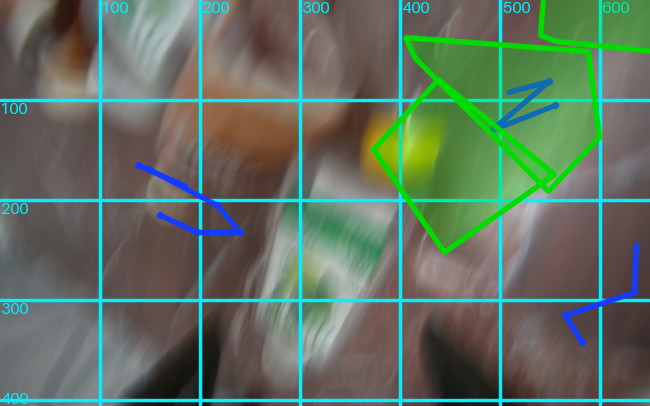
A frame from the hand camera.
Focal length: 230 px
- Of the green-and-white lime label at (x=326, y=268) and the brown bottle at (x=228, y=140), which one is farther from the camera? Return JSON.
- {"value": "green-and-white lime label"}
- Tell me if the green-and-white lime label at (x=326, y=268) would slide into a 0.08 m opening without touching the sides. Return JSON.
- {"value": true}
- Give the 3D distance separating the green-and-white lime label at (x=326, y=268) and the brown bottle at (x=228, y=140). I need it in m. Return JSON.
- {"value_m": 0.072}
